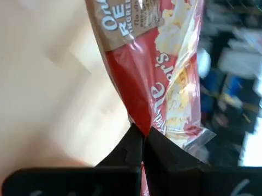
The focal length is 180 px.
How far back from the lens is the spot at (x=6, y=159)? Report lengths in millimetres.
Roughly 175 millimetres from the viewpoint.
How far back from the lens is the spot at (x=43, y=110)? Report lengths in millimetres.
Roughly 203 millimetres from the viewpoint.
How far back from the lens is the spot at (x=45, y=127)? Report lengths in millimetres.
Roughly 210 millimetres from the viewpoint.
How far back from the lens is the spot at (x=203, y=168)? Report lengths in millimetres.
Roughly 40 millimetres from the viewpoint.
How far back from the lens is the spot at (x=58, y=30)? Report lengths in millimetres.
Roughly 197 millimetres from the viewpoint.
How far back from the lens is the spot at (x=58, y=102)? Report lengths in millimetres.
Roughly 219 millimetres from the viewpoint.
